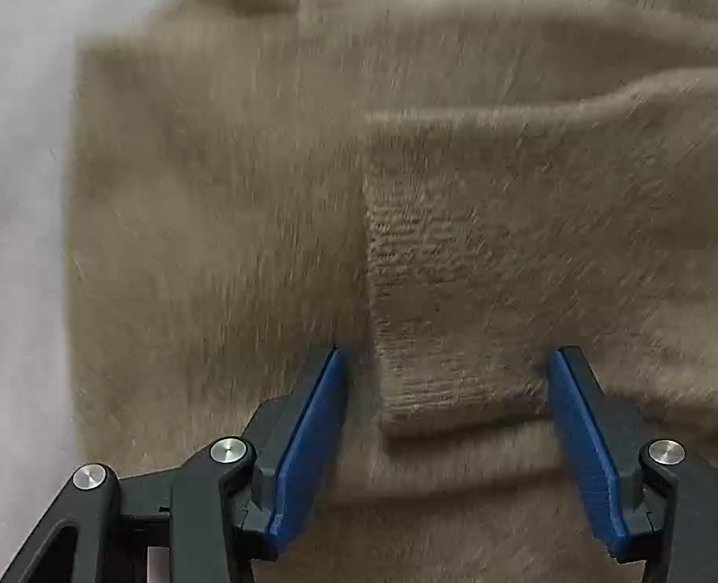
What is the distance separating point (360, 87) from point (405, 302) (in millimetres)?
59

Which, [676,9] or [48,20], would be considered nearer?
[676,9]

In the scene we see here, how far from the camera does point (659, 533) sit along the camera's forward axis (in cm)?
5.9

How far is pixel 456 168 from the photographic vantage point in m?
0.110

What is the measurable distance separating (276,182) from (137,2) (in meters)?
0.118

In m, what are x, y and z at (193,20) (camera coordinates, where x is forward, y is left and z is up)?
(0.144, 0.061, 0.090)

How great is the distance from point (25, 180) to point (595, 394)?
20.0 cm

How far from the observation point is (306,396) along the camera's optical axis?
3.90 inches

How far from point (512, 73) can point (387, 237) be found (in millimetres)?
55

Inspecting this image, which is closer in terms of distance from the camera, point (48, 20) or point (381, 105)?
point (381, 105)

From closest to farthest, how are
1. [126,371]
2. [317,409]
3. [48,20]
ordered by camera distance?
[317,409] → [126,371] → [48,20]

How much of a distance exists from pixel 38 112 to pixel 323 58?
12.7cm

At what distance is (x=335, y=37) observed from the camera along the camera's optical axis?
130 mm

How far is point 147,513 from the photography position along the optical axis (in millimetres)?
73

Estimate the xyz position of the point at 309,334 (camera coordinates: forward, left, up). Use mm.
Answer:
(122, 12, -11)

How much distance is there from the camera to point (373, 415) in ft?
0.385

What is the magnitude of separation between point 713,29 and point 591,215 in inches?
3.44

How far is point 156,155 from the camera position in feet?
0.456

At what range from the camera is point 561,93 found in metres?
0.112

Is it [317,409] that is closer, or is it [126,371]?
[317,409]

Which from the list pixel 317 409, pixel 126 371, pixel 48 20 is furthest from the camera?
pixel 48 20

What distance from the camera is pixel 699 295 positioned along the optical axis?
10.6 cm

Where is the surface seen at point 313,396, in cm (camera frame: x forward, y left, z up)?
(10.0, 1.0, -2.2)
